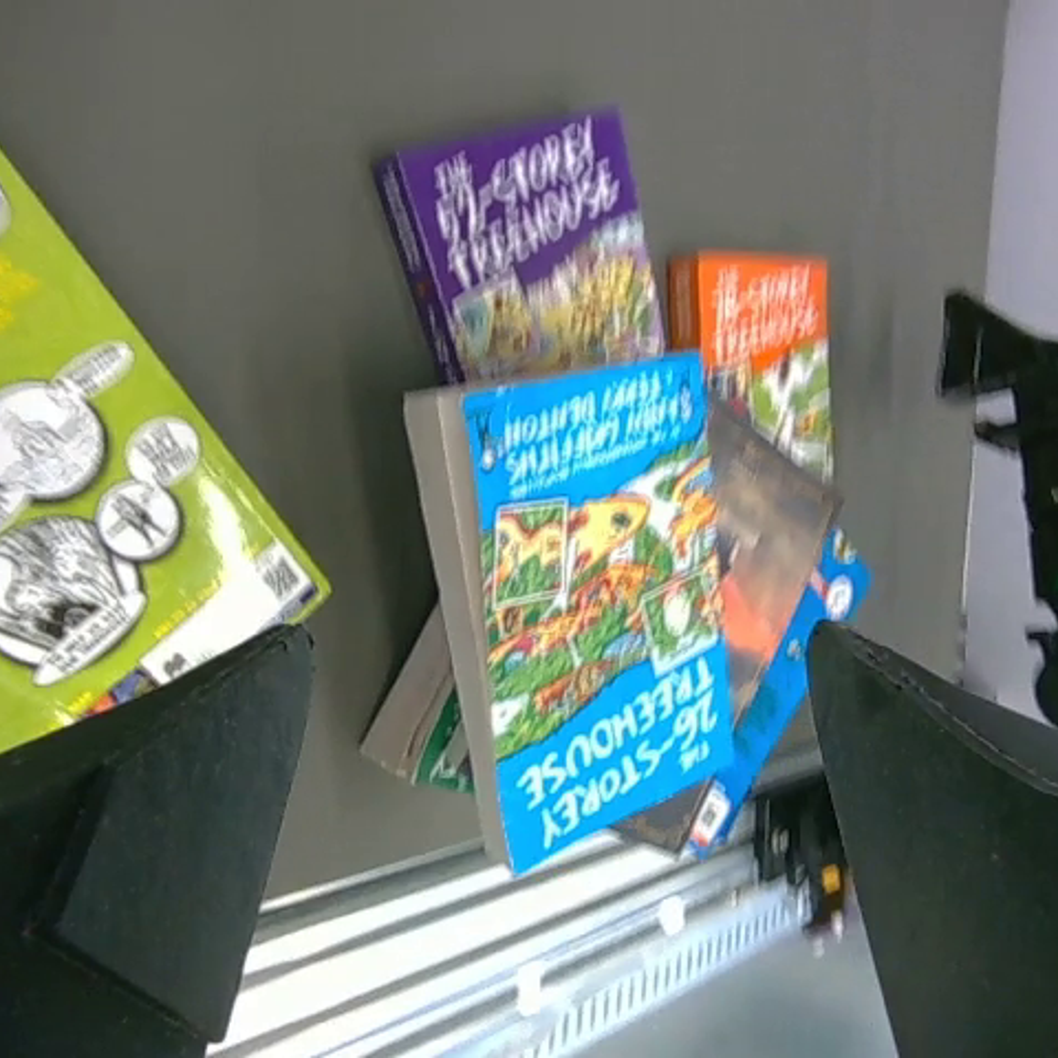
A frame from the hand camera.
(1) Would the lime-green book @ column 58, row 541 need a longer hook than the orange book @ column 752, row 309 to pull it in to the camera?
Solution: No.
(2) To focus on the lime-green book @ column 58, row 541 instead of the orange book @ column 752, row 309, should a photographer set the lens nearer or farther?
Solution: Nearer.
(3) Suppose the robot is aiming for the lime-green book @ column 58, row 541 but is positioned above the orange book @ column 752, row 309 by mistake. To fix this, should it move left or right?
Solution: Left.
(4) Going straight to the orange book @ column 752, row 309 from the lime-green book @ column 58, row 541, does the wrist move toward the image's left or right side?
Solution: Right.
